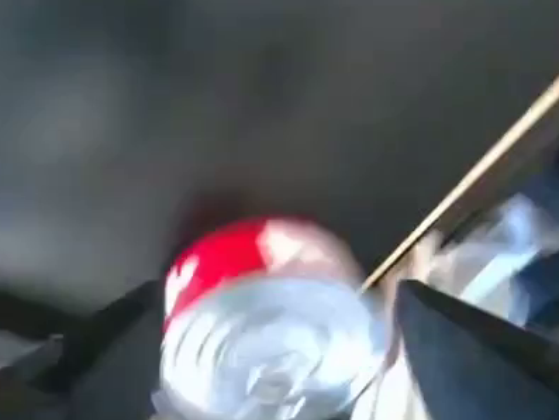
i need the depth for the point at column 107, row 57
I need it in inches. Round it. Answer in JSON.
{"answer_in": 6}

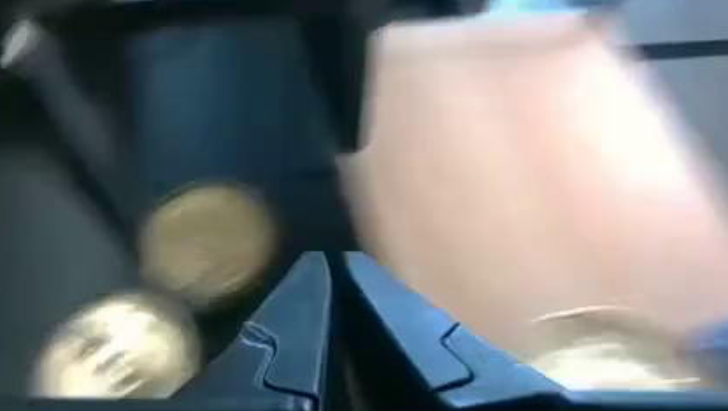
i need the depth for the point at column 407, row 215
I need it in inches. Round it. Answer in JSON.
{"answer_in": 11}

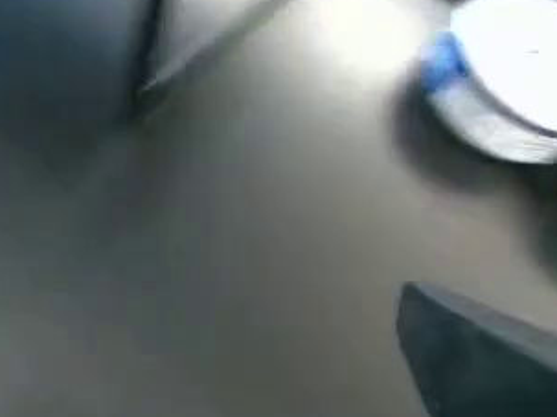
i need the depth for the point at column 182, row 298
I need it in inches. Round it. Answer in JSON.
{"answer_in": 9}

